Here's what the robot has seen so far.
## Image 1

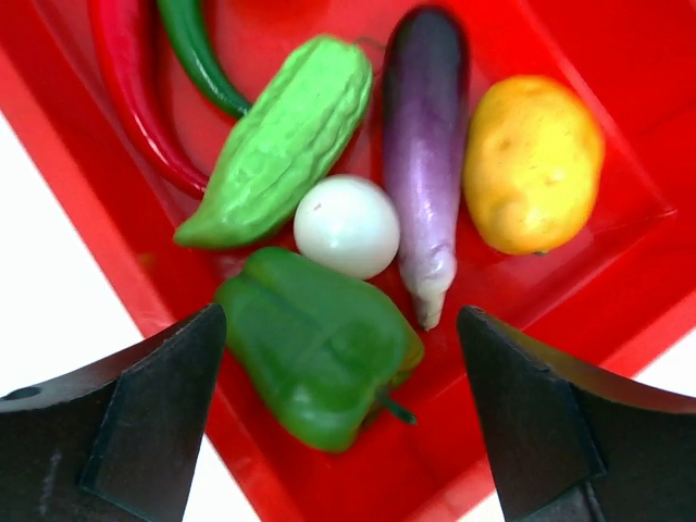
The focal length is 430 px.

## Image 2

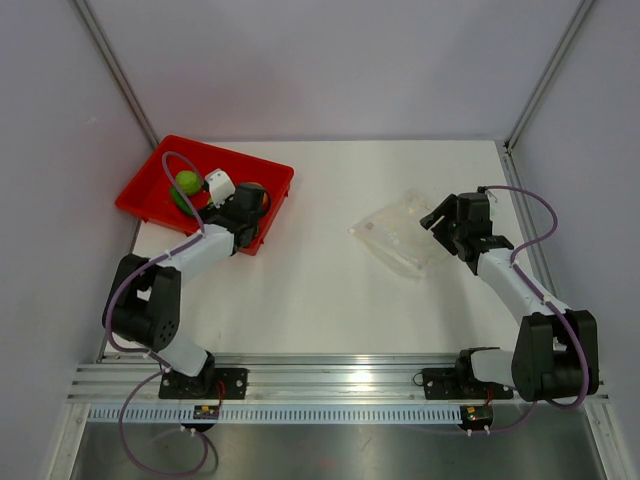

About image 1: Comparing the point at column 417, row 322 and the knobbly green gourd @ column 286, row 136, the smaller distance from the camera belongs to the knobbly green gourd @ column 286, row 136.
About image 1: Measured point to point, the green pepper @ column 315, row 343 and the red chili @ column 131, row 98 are 16.1 centimeters apart.
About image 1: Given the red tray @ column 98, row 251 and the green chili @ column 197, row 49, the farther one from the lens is the green chili.
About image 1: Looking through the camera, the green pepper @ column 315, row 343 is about 16.4 centimeters away.
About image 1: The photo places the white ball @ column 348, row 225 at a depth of 19.2 centimeters.
